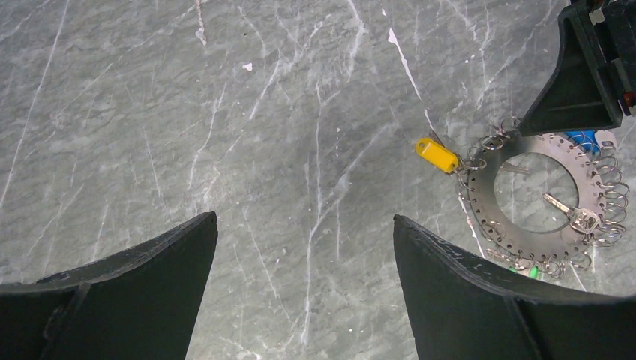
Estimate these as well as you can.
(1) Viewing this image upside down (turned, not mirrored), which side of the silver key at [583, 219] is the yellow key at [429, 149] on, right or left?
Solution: right
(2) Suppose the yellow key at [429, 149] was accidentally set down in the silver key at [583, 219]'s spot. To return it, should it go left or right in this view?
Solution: left
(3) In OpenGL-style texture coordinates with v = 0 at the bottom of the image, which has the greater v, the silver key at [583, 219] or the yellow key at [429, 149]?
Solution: the yellow key
